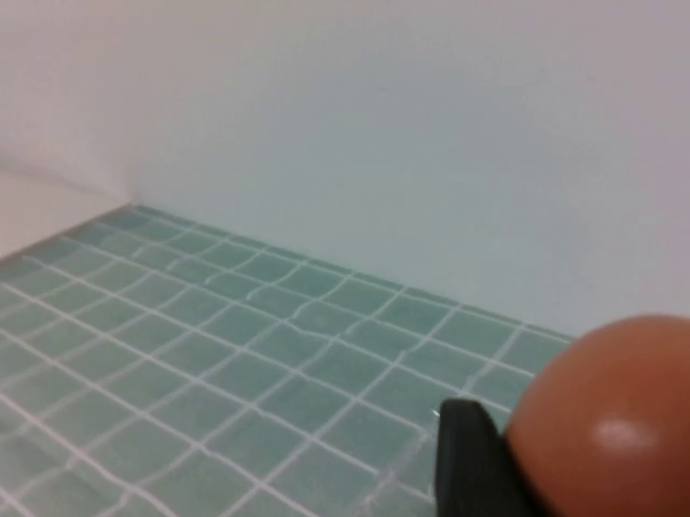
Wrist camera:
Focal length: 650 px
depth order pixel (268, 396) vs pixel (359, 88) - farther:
pixel (359, 88)
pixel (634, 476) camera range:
8.7 centimeters
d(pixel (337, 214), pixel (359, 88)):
10.7 centimeters
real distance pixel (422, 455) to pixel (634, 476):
25.2 centimeters
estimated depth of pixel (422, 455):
33.0 centimeters
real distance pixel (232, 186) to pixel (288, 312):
16.6 centimeters
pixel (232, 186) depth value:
56.8 centimeters
